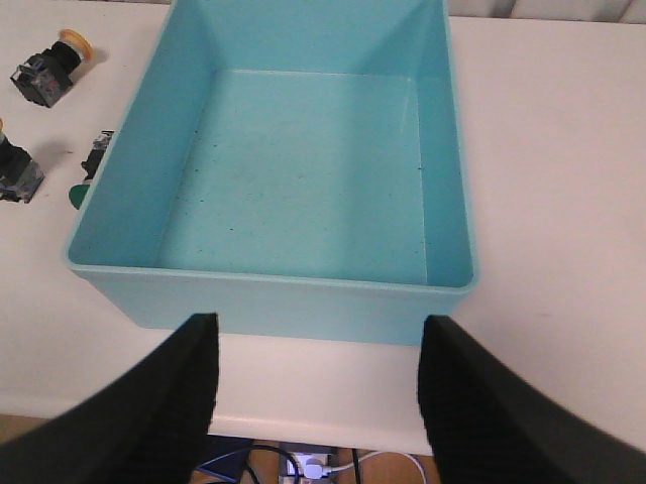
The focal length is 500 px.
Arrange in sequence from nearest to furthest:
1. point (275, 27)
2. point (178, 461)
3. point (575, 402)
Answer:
point (178, 461), point (575, 402), point (275, 27)

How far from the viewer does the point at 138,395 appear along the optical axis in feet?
0.254

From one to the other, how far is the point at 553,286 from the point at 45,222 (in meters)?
0.423

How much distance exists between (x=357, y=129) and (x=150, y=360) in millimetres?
416

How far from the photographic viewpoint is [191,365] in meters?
0.092

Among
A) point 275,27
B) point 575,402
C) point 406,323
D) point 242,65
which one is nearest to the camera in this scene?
point 406,323

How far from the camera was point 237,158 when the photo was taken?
46.2 cm

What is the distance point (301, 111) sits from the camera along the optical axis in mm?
499

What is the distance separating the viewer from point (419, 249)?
39.8cm

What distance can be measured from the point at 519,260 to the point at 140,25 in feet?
1.632

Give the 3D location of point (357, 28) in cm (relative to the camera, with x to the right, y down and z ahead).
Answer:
(3.7, -19.6, 48.6)

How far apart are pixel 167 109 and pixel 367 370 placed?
0.268m

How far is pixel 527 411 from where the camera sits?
7.6cm

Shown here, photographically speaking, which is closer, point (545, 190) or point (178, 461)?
point (178, 461)

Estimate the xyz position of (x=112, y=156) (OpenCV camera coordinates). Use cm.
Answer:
(-13.9, -5.0, 33.6)

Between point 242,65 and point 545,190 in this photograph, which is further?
point 242,65

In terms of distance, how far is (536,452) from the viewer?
0.212ft

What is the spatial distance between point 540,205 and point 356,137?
0.175 metres

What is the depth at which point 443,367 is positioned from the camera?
99 millimetres

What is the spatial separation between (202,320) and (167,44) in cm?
36.8

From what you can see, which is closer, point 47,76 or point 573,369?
point 573,369

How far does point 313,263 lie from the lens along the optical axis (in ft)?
1.291

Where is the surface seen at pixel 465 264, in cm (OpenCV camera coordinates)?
(8.5, 2.0, 28.9)
